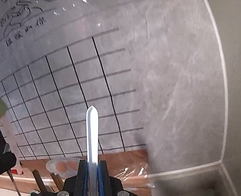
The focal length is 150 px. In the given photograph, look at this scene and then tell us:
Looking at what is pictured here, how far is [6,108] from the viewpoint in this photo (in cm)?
25.8

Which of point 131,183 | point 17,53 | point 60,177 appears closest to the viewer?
point 17,53

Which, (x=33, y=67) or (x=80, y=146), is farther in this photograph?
(x=80, y=146)

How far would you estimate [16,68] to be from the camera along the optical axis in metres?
0.23

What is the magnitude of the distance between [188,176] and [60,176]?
27.3cm

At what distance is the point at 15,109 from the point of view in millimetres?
256

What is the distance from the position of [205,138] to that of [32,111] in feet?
1.05

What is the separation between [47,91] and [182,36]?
0.755 ft

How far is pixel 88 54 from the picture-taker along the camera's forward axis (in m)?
0.21

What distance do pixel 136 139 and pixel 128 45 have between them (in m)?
0.15

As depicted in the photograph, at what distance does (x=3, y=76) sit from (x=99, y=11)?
0.22m

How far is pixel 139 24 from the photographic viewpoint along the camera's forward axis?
19.6 centimetres

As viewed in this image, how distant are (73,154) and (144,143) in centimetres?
13.6

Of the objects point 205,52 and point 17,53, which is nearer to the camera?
point 205,52

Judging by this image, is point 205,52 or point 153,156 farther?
point 153,156

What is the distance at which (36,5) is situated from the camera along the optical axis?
0.20 meters

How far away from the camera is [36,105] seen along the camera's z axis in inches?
9.75

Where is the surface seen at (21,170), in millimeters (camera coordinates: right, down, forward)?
(-257, 186, 308)

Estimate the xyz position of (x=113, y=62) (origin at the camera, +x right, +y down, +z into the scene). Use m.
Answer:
(-0.009, -0.051, 0.216)

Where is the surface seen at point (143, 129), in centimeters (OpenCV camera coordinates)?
(3.8, 4.8, 23.8)

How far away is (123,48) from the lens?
0.21 meters

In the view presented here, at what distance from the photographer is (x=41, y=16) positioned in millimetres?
201

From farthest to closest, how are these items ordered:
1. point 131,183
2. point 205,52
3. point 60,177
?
point 60,177 → point 131,183 → point 205,52
